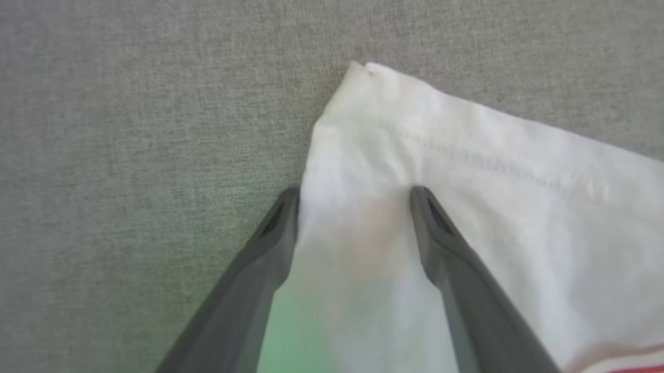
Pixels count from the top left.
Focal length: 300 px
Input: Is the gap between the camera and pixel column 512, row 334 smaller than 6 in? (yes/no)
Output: Yes
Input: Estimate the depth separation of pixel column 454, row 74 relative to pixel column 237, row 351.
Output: 1.8 in
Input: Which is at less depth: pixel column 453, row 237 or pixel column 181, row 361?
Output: Pixel column 181, row 361
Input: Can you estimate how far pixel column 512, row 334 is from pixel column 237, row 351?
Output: 2.2 in
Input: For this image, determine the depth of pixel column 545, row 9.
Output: 4.1 in
